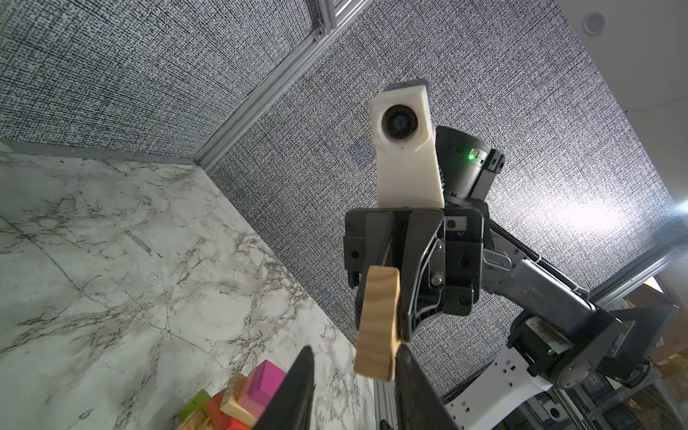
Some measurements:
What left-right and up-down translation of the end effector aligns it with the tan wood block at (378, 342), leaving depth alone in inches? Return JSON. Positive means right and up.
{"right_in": 0.4, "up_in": 0.3}
